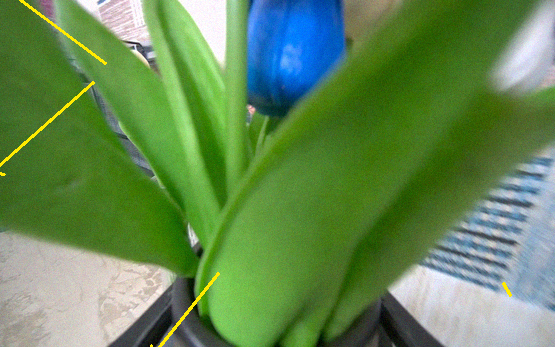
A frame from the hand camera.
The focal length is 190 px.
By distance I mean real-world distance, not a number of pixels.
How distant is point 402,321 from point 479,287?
270 millimetres
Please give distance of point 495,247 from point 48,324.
583 millimetres
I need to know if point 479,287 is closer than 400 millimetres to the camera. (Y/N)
Y
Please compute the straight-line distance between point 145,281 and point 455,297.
471 millimetres
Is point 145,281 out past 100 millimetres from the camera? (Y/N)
Y
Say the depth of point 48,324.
280 millimetres
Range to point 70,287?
336 millimetres
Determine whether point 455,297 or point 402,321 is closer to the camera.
point 402,321
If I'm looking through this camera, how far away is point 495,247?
211 millimetres
